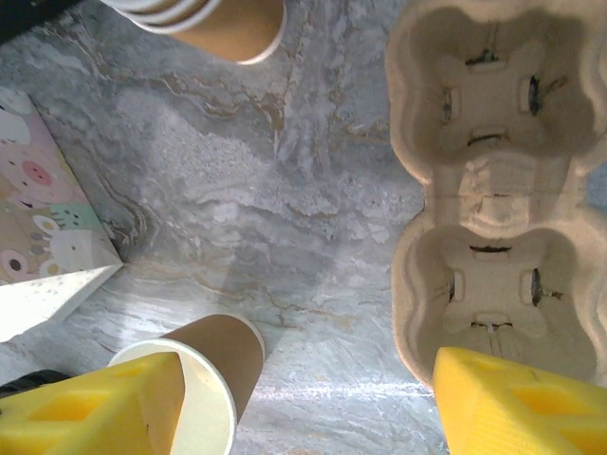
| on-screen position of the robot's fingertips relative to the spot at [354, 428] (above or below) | above |
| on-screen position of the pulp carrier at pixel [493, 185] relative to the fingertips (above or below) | above |
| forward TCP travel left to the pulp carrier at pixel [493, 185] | 0.10 m |
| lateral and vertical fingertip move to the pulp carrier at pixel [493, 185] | 0.09 m to the right, 0.02 m up |
